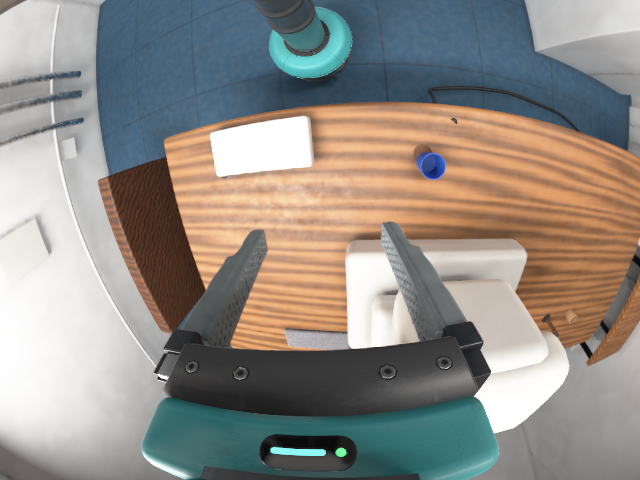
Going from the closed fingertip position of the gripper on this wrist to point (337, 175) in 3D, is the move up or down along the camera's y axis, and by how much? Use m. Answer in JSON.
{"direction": "up", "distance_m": 0.181}

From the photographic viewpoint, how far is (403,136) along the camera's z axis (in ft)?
1.951

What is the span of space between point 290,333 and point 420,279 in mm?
980

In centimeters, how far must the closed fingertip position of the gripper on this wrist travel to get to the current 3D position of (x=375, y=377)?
12.3

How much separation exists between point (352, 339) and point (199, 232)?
0.687 m

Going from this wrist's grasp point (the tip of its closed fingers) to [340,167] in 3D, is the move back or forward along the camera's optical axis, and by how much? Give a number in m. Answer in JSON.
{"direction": "forward", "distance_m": 0.496}

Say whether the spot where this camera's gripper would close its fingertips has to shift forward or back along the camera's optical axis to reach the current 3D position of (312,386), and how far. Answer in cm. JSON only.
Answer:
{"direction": "back", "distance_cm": 11.8}

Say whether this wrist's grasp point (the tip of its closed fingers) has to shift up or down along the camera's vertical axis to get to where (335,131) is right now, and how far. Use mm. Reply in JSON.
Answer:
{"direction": "up", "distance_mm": 294}

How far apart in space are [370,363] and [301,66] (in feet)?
3.510

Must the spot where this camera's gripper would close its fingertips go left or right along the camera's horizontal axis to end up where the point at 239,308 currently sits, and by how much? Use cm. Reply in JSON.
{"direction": "left", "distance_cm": 4.1}

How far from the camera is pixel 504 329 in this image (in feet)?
1.196

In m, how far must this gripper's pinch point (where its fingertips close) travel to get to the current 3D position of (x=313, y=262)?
0.658

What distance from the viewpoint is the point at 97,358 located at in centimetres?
138.1

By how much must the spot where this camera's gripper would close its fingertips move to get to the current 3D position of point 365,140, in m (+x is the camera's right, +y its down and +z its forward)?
(0.122, -0.269, 0.450)

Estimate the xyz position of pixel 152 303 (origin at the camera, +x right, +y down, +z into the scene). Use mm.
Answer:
(-990, 375, 1168)

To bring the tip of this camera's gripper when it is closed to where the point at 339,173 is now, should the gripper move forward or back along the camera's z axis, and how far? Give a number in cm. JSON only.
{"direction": "forward", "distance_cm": 50.4}

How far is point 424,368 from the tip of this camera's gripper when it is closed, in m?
0.125

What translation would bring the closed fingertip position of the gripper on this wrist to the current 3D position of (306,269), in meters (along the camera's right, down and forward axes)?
(-0.049, 0.105, 0.671)

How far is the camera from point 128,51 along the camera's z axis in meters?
1.107

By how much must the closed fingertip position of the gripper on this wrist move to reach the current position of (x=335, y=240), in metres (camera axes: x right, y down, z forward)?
(0.047, 0.004, 0.603)
